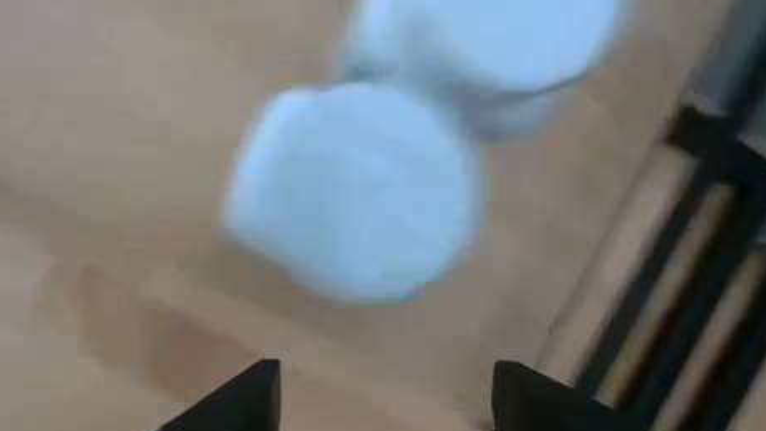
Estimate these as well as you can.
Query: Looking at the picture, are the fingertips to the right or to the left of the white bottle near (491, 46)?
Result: left
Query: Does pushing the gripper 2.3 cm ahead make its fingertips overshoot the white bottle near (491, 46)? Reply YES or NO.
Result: YES
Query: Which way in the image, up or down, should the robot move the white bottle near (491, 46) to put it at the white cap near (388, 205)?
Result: down
